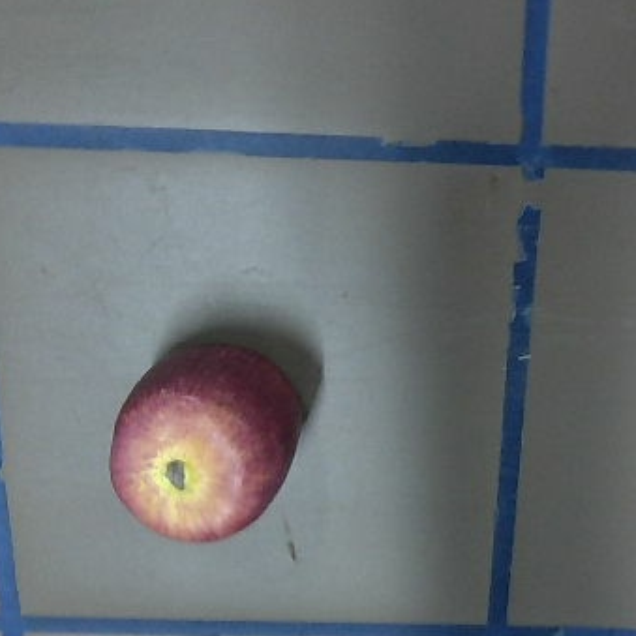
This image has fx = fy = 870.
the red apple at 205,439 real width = 68 mm.
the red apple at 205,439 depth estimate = 335 mm.
